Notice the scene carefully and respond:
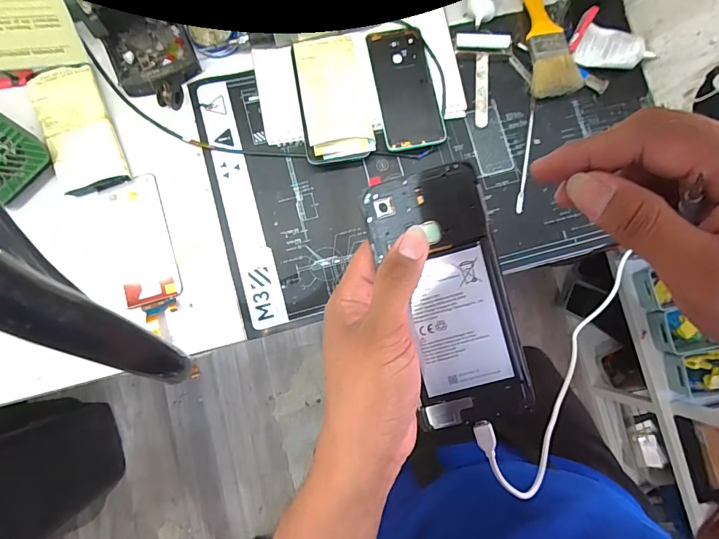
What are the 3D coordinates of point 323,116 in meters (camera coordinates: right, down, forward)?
(-0.042, -0.183, 0.499)

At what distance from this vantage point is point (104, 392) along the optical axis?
48.02 inches

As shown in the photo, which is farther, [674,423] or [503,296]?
[674,423]

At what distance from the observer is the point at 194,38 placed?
0.524 meters

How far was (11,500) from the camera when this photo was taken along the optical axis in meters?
0.906

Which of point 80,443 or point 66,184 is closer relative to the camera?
point 66,184

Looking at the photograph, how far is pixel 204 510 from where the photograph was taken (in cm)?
123.2

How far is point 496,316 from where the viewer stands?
0.250 m

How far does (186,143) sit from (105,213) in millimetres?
128

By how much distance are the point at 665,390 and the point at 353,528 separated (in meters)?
1.058

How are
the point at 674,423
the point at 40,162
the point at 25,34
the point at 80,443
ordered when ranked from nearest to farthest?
the point at 25,34 < the point at 40,162 < the point at 674,423 < the point at 80,443

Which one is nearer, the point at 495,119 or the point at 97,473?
the point at 495,119

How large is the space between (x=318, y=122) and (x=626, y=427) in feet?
4.072

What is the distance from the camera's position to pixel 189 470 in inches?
48.71

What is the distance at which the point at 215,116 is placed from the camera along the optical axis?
0.526 meters

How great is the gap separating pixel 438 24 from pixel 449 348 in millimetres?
460

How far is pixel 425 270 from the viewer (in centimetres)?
25.2

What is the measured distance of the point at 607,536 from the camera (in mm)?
248

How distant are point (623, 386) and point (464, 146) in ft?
3.422

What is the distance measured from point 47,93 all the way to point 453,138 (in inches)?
19.49

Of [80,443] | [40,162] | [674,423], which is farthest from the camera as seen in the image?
[80,443]

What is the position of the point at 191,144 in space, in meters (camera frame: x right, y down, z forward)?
(-0.208, -0.156, 0.523)

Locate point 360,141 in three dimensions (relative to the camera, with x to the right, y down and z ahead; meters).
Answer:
(0.002, -0.154, 0.498)
